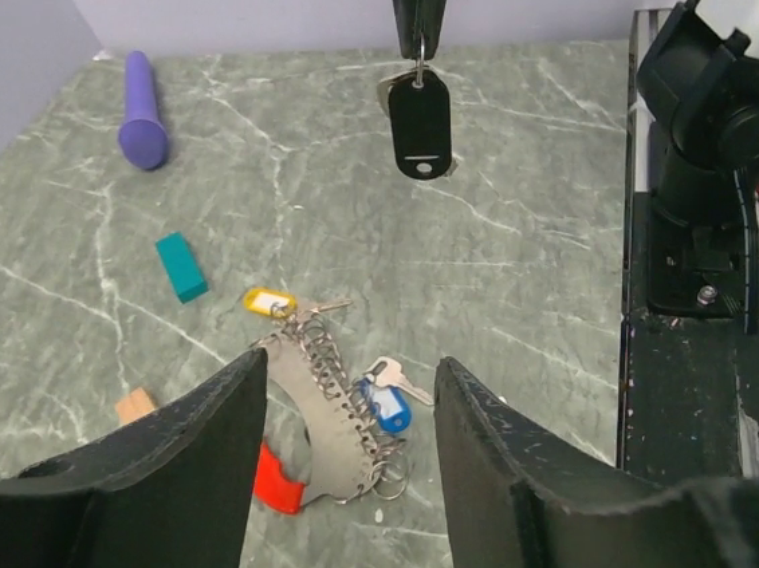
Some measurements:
Hey, quick one: is the red curved clip seen at (x=278, y=492) or the yellowish tag seen at (x=267, y=302) farther from the gripper's fingertips?
Answer: yellowish tag
Is the tiny dark key seen at (x=416, y=103) further than 4 centimeters from the axis the gripper points along?
Answer: no
which way should the gripper go, right or left, to give the teal block seen at (x=176, y=255) more room?
Answer: right
Given the red curved clip seen at (x=278, y=492), is the teal block seen at (x=176, y=255) down or up from it in the picture?
Answer: up
To reach where the tiny dark key seen at (x=416, y=103) sits, must the teal block seen at (x=176, y=255) move closer to the camera or farther from the camera?
Answer: closer
